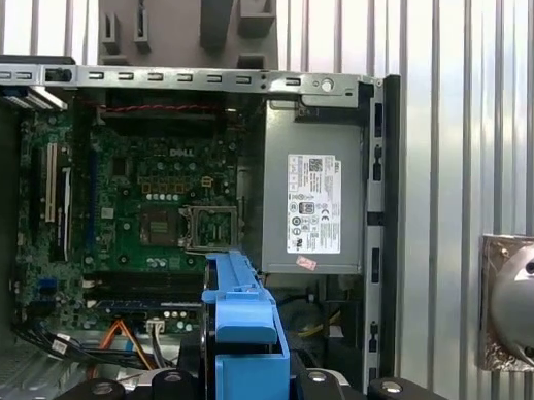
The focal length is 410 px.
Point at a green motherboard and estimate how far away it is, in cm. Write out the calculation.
Location: (125, 206)
Edge pixels: (20, 215), (238, 222)
Span in the image = sqrt((238 - 20)**2 + (222 - 215)**2) = 218 px
Actual span ~ 24.2 cm
Depth = focal length * actual span / span in the image = 410 * 24.2 / 218 = 45.5 cm
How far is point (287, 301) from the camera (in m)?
0.468
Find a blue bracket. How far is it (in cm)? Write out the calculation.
Location: (251, 379)
Edge pixels: (217, 348), (285, 340)
Span in the image = sqrt((285 - 217)**2 + (348 - 340)**2) = 68 px
Actual span ~ 2.1 cm
Depth = focal length * actual span / span in the image = 410 * 2.1 / 68 = 12.7 cm
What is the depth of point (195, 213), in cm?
45.0
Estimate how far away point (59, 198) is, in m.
0.387
